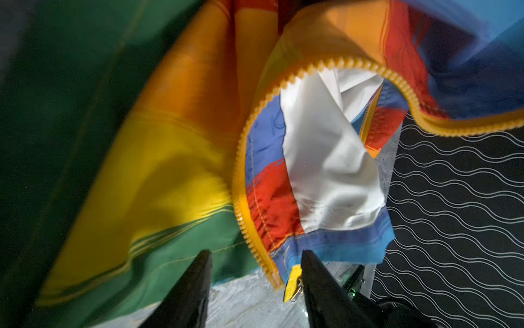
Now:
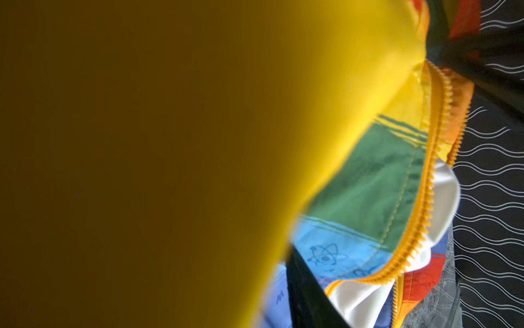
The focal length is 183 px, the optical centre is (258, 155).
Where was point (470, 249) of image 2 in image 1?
[398, 200]
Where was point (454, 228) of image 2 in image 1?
[392, 182]
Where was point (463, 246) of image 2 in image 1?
[394, 198]
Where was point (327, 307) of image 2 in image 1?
on the gripper
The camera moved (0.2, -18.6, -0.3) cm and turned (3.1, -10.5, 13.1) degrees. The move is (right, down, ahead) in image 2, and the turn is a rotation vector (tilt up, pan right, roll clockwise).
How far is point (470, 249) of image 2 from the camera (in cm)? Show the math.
Same point in image 1: (398, 200)
Lens distortion: small, but non-square pixels can throw off triangulation
Depth ≈ 48.0 cm
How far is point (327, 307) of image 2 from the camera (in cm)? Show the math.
Same point in image 1: it moves with the camera, so can't triangulate
Depth ≈ 6.2 cm
